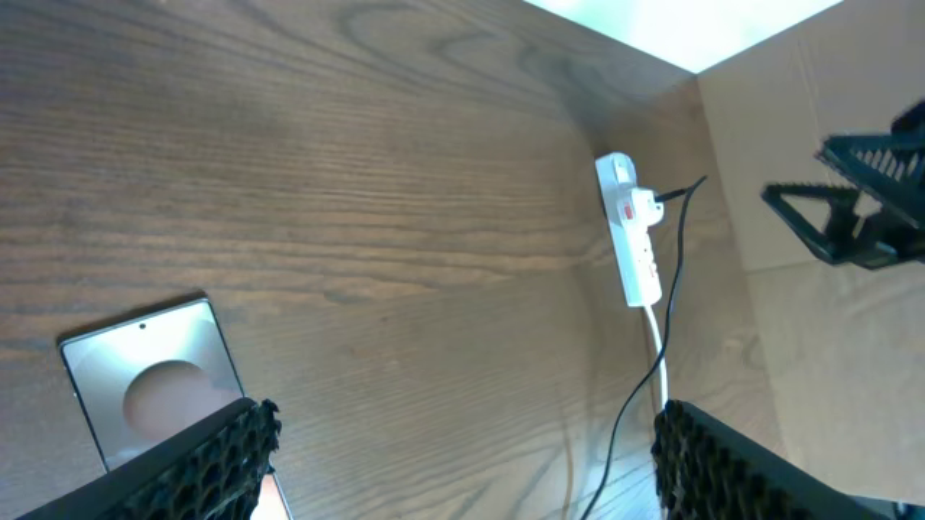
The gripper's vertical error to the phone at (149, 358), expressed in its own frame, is 9.9cm down.
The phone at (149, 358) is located 25.6cm from the end effector's fingertips.
